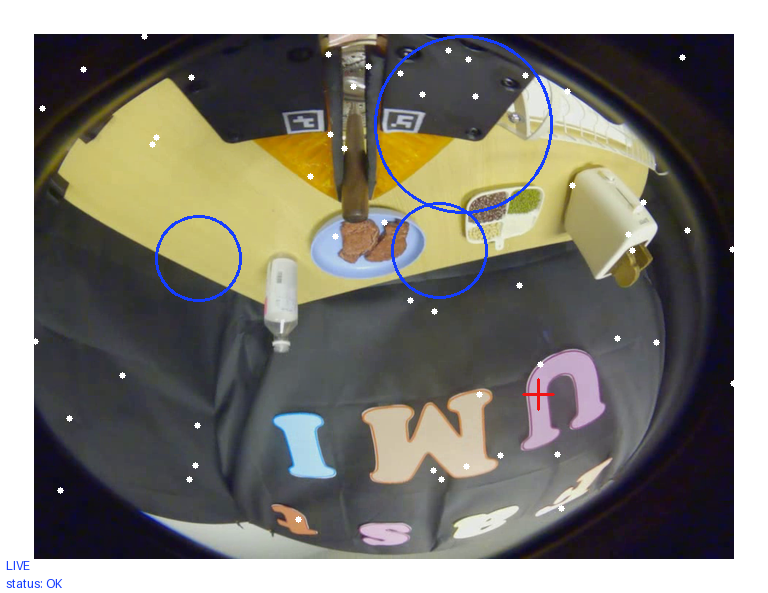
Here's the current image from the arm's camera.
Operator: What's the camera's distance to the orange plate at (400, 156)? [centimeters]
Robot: ~8.9 cm.
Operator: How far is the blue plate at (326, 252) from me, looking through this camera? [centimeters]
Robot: ~43.4 cm.
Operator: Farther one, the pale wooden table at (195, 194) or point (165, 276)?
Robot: Point (165, 276).
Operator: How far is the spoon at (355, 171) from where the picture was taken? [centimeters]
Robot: ~10.5 cm.
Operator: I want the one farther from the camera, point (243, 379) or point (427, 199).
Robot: Point (243, 379).
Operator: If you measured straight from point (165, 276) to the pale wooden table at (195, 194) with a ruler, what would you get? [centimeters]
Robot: ~69.4 cm.
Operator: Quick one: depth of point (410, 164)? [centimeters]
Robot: ~9.7 cm.
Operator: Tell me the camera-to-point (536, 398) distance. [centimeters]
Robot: ~49.0 cm.
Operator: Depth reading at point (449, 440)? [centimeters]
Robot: ~52.0 cm.
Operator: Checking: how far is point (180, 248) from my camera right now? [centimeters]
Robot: ~32.8 cm.
